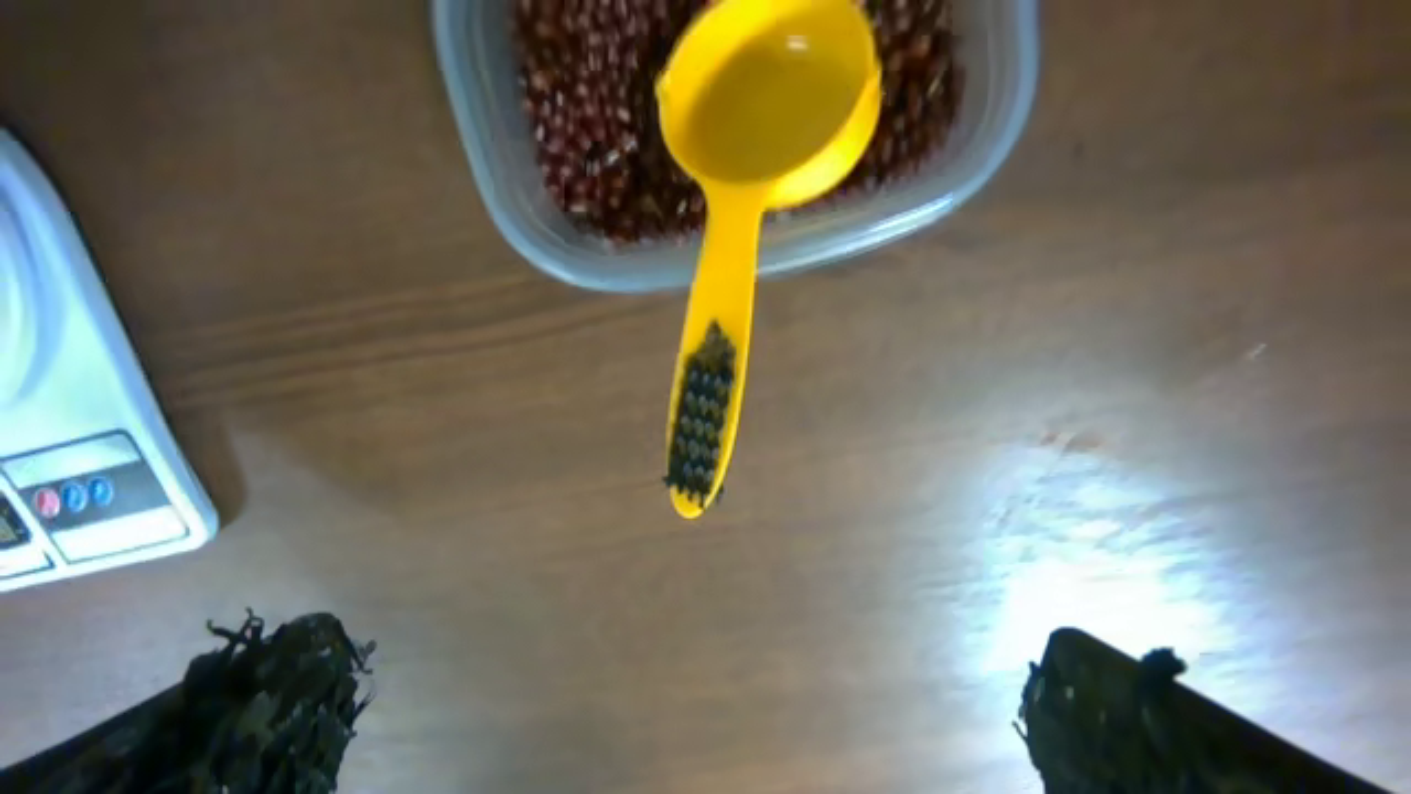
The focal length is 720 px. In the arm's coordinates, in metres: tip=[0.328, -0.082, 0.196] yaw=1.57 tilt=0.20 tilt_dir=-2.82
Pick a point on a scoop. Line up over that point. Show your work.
Scoop: pixel (761, 100)
Spot straight below the gripper: (725, 431)
Error right in the picture ≈ 0.009 m
Error up in the picture ≈ 0.091 m
Picture right, in the arm's axes = (cos(yaw), sin(yaw)) = (cos(1.57), sin(1.57)) = (0.001, 1.000)
Picture up, in the arm's axes = (-sin(yaw), cos(yaw)) = (-1.000, 0.001)
Move = error right × picture right + error up × picture up = 0.009 × (0.001, 1.000) + 0.091 × (-1.000, 0.001) = (-0.091, 0.009) m
Target = tip + move = (0.328, -0.082) + (-0.091, 0.009) = (0.237, -0.073) m
Distance to move = √((-0.091)² + 0.009²) = 0.091 m
Lined up before the move (within 0.02 m)? 0.091 ≥ 0.02, so no
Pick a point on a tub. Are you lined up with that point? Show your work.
Tub: pixel (997, 91)
Spot straight below the gripper: (725, 431)
Error right in the picture ≈ 0.074 m
Error up in the picture ≈ 0.092 m
Picture right, in the arm's axes = (cos(yaw), sin(yaw)) = (cos(1.57), sin(1.57)) = (0.001, 1.000)
Picture up, in the arm's axes = (-sin(yaw), cos(yaw)) = (-1.000, 0.001)
Move = error right × picture right + error up × picture up = 0.074 × (0.001, 1.000) + 0.092 × (-1.000, 0.001) = (-0.092, 0.074) m
Target = tip + move = (0.328, -0.082) + (-0.092, 0.074) = (0.236, -0.008) m
Distance to move = √((-0.092)² + 0.074²) = 0.118 m
Lined up (within 0.02 m)? 0.118 ≥ 0.02, so no
